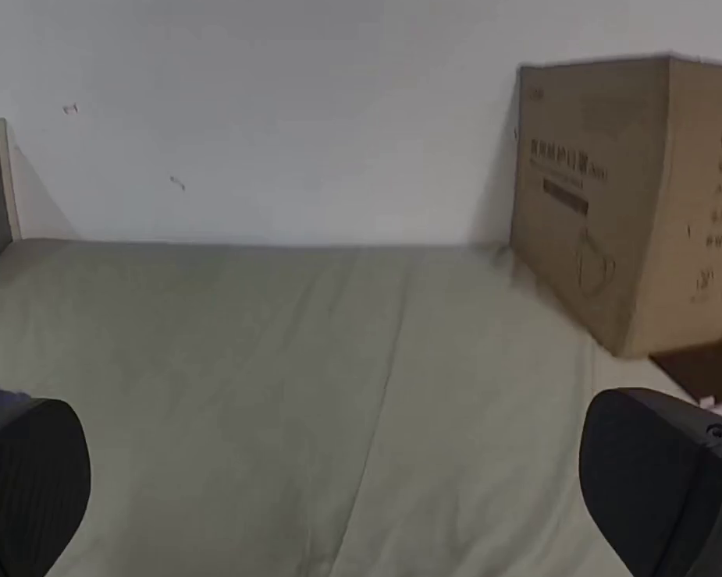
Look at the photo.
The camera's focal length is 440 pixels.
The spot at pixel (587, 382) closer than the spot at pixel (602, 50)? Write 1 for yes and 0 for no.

1

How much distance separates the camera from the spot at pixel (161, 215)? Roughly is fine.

around 114 cm

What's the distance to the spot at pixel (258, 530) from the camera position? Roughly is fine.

around 40 cm

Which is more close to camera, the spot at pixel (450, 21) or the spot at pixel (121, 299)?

the spot at pixel (121, 299)

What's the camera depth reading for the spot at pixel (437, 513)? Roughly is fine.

around 43 cm

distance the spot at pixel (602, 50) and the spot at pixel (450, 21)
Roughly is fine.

around 46 cm

